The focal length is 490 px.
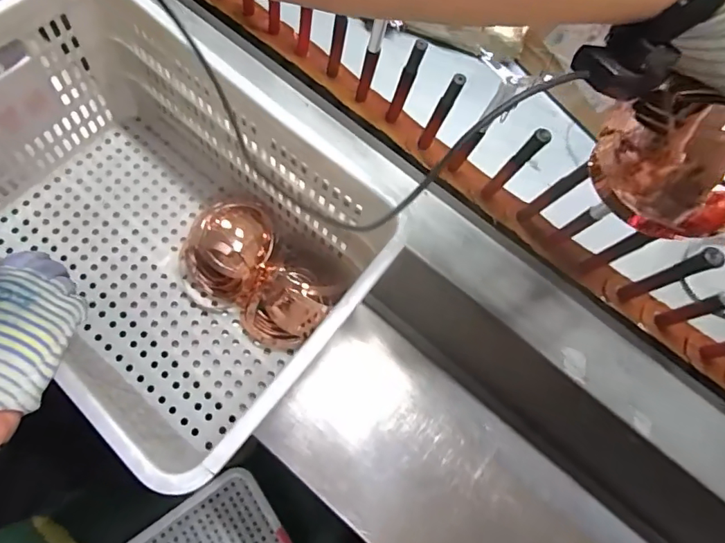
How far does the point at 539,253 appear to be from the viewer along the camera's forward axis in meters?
0.626

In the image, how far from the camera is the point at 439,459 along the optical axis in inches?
27.82

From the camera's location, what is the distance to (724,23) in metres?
0.313

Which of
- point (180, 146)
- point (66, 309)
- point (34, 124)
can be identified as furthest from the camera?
point (180, 146)

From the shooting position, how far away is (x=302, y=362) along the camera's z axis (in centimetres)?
45.0

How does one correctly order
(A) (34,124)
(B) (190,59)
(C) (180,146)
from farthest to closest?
(C) (180,146) > (A) (34,124) > (B) (190,59)

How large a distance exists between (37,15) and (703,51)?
2.166 ft

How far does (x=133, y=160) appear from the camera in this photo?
0.743 metres

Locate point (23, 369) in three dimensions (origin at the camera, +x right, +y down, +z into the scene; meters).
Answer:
(-0.272, 0.078, 0.372)

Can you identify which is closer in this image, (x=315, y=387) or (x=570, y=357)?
(x=570, y=357)

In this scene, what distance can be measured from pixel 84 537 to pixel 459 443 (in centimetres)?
84.4

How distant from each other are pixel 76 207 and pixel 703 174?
2.443 feet

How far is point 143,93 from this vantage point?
73.5cm

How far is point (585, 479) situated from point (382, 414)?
0.283 meters

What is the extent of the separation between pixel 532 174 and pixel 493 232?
0.123 m

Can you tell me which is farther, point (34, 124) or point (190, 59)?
point (34, 124)

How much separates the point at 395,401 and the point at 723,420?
0.380 meters

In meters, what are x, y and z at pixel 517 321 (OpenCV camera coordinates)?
(0.179, 0.057, 0.596)

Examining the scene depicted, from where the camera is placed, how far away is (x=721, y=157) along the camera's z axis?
1.091ft

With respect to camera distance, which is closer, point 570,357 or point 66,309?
point 66,309

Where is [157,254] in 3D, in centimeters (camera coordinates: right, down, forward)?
(-30.7, -2.5, 70.3)

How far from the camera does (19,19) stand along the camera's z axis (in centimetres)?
51.7

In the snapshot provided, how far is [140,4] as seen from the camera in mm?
527
